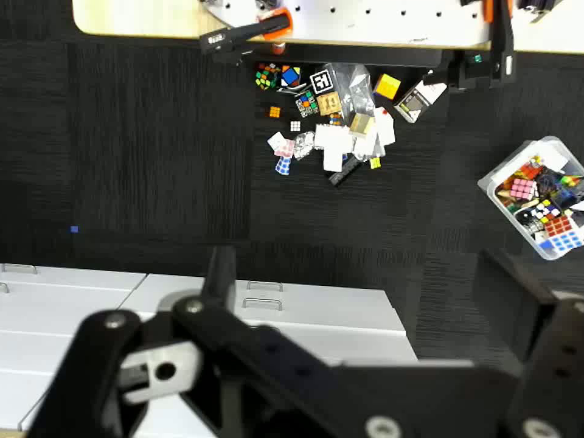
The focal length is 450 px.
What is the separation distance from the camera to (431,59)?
1347mm

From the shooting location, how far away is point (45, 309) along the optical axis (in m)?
1.174

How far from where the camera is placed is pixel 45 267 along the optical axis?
1471mm

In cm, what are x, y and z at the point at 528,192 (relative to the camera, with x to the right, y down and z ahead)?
(71.7, -8.1, 139.2)

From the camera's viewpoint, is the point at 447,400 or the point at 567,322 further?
the point at 567,322

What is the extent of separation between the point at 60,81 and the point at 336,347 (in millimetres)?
1201

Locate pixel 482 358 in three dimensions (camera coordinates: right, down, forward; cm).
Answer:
(69.5, 50.9, 166.3)

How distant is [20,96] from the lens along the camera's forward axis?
1.443m

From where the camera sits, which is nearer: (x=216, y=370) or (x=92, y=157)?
(x=216, y=370)

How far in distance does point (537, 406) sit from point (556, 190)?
1.509 metres

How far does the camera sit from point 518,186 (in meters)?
1.399

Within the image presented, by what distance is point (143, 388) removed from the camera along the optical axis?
0.360ft

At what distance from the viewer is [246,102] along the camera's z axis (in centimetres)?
144.6

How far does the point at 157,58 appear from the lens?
4.625 feet

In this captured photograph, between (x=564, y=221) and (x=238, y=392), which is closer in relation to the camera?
(x=238, y=392)

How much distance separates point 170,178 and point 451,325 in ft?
3.706

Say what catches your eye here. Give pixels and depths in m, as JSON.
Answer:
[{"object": "dark floor", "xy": [155, 152], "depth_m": 1.491}]

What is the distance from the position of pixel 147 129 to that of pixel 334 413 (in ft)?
4.974
